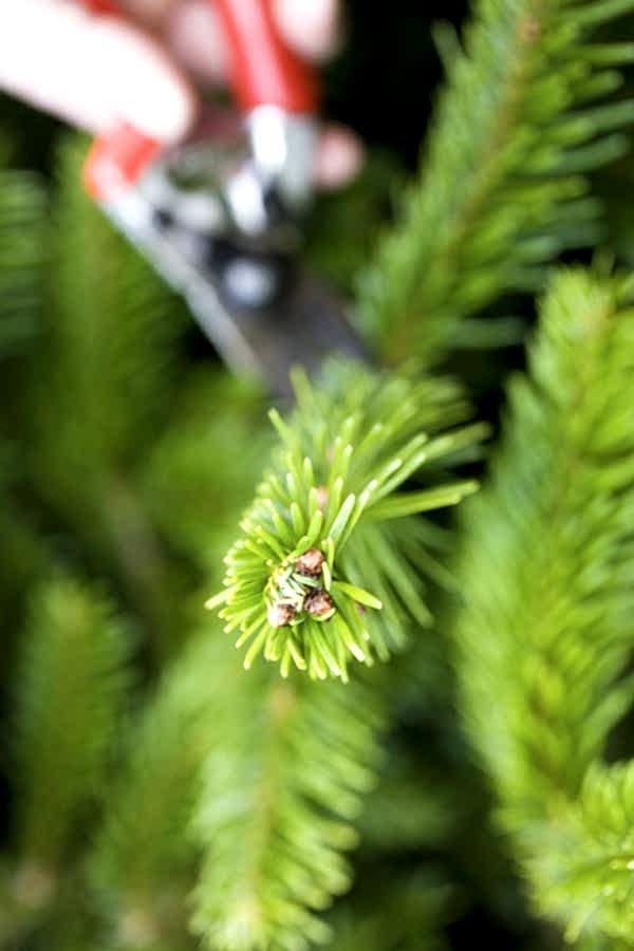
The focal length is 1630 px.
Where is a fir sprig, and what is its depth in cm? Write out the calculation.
Position in the image: (343, 521)
Opposite edges: (283, 673), (404, 378)
Size in pixels = √((404 - 283)² + (673 - 378)²) = 319 px
True size ≈ 6.0 cm
Distance = focal length · true size / size in pixels = 1630 · 6.0 / 319 = 30.7 cm
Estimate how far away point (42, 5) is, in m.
0.366
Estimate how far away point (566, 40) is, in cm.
33.1
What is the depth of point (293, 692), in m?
0.355
